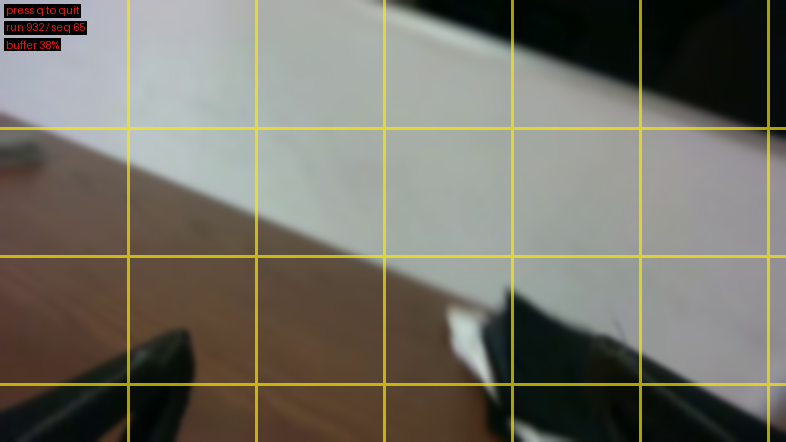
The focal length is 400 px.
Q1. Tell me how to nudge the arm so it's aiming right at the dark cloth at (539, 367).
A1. Right: 15.5 cm and down: 24.0 cm

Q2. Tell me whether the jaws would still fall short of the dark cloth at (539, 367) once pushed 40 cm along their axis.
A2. Nope

